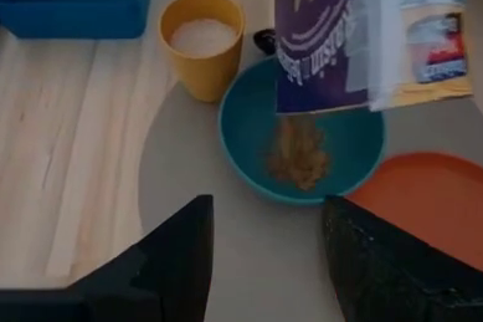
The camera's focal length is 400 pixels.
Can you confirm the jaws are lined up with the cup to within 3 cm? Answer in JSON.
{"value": false}

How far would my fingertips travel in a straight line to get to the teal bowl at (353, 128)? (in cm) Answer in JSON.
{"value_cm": 30}

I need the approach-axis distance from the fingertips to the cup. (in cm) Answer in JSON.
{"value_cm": 28}

